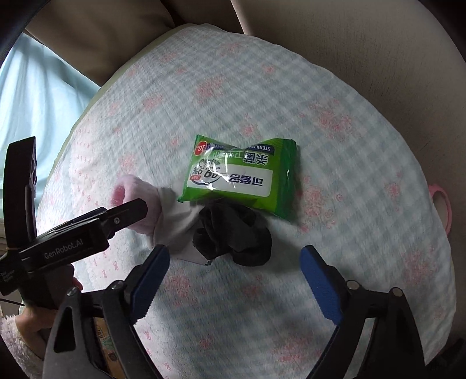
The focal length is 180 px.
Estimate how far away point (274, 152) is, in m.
0.149
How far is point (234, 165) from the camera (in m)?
0.150
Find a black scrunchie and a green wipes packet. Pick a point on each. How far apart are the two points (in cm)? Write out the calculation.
Black scrunchie: at (229, 231), depth ≈ 13.3 cm
Green wipes packet: at (256, 175), depth ≈ 14.5 cm
Difference in the image plane ≈ 4.8 cm
Depth difference = 14.5 - 13.3 = 1.2 cm
Distance = √(difference in the image plane² + depth difference²) = √(4.8² + 1.2²) = 4.9 cm
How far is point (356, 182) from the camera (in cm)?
14.3
